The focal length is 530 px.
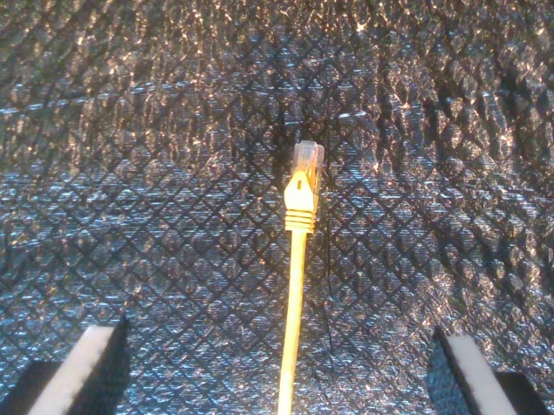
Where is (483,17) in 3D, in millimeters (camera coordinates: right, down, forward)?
(83, -77, 214)

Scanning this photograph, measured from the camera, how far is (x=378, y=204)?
0.737 feet

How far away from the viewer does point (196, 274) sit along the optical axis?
0.234 metres

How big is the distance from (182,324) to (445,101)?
147 mm

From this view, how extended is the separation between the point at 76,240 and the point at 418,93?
15.8 cm

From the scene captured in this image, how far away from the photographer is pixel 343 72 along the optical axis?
8.58 inches

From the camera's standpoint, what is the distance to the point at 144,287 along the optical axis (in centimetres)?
23.6

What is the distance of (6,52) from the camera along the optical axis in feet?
0.740

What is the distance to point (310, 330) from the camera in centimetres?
23.5

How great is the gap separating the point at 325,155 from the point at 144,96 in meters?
0.080

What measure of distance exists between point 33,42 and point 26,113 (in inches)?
1.17

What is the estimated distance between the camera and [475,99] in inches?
8.51

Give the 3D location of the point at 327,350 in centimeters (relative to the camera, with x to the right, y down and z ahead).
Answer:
(2.2, 6.3, 23.4)

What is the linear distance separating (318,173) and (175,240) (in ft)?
0.226

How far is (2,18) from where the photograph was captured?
224 millimetres

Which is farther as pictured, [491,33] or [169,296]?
[169,296]

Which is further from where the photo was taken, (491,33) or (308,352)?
(308,352)

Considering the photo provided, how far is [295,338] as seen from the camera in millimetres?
230

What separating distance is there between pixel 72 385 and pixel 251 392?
5.96 inches

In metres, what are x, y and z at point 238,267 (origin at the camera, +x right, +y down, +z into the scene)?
(-0.017, 0.026, 0.232)
